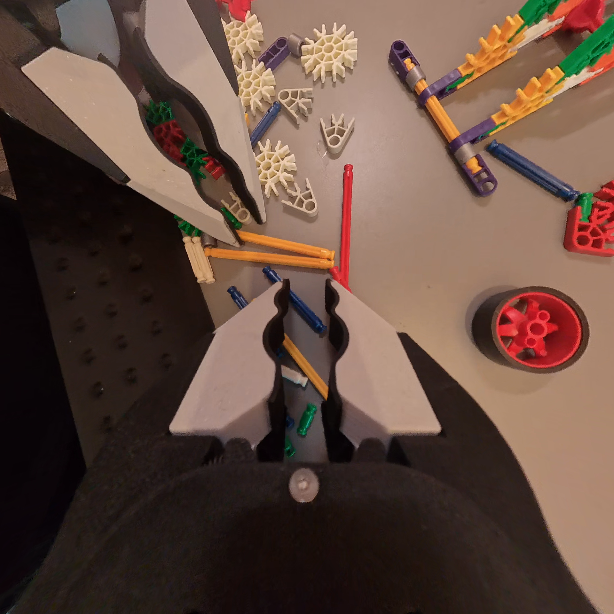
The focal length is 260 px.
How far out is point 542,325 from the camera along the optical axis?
12.7cm

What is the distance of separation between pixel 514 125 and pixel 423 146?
0.173 ft

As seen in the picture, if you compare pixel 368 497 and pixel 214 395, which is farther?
pixel 214 395

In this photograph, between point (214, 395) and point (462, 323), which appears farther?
point (462, 323)

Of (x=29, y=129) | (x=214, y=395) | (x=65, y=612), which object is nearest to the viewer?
(x=65, y=612)

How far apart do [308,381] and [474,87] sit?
0.211 m

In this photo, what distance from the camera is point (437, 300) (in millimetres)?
153

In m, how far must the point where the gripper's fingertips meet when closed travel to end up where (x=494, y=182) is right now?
0.121

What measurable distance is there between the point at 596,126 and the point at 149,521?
26.2 centimetres

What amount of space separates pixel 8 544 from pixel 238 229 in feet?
0.686

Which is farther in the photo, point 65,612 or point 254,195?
point 254,195

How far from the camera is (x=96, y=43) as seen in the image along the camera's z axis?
0.361 ft

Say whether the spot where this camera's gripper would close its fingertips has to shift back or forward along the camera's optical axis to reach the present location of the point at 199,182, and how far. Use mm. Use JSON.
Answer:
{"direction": "forward", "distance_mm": 31}

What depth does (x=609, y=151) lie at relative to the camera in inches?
5.78

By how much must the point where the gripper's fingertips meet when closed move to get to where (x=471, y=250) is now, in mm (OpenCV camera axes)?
(97, -19, 1)

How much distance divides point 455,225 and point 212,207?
14.2 centimetres

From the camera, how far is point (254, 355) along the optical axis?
8.4cm

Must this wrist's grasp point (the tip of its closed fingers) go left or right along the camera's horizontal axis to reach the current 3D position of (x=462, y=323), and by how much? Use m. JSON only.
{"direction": "right", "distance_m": 0.090}

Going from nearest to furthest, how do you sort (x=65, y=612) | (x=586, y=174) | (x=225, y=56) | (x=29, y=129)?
(x=65, y=612) < (x=225, y=56) < (x=586, y=174) < (x=29, y=129)

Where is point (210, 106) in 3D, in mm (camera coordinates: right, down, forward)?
(-45, -94, 121)

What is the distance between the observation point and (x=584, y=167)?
148 mm

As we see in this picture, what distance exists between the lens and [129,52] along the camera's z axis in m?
0.115

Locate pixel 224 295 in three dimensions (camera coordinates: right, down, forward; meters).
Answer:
(-0.055, -0.007, 0.173)

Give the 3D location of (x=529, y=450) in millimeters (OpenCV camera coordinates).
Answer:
(120, 77, 139)

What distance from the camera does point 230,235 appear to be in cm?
15.5

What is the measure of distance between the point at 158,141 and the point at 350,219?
0.152 metres

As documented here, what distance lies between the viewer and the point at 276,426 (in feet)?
0.495
